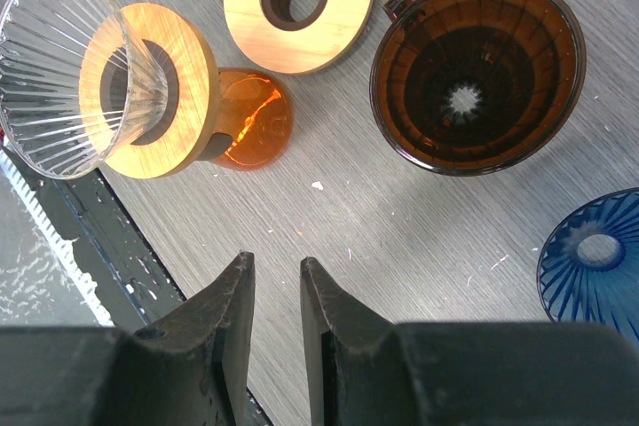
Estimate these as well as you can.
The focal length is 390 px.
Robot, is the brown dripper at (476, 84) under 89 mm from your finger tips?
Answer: Nope.
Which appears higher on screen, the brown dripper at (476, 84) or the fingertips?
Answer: The brown dripper at (476, 84).
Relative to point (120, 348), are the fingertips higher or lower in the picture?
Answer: Higher.
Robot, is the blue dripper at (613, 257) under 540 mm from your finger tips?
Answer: Yep.
